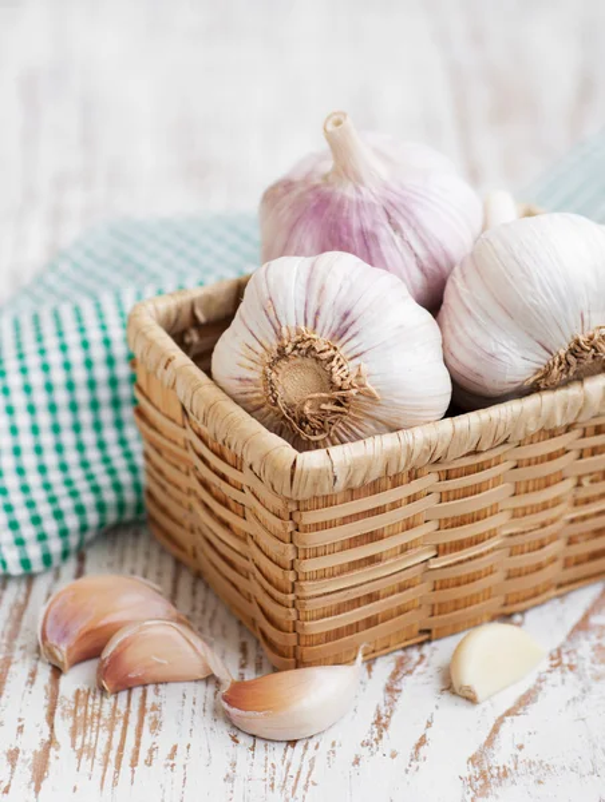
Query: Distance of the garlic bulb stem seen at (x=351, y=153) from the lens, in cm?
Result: Estimated at 43.6cm.
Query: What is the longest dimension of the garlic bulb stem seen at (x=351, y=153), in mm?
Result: Estimated 20mm.
